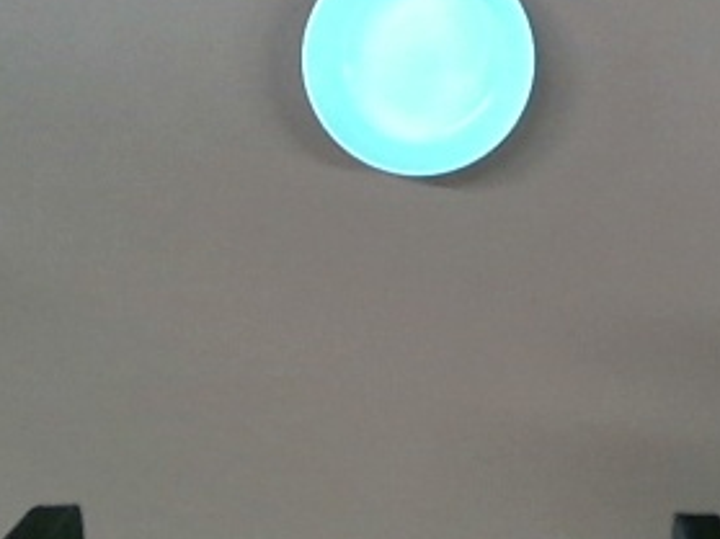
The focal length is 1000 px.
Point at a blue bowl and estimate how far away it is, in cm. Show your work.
Pixel: (414, 37)
Edges: (303, 59), (532, 59)
Size in the image = 532 - 303 = 229 px
Real size ≈ 12.3 cm
Depth = focal length · real size / size in the image = 1000 · 12.3 / 229 = 53.7 cm
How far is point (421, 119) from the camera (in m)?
0.556
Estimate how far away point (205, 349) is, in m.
0.582
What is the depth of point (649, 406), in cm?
57.9
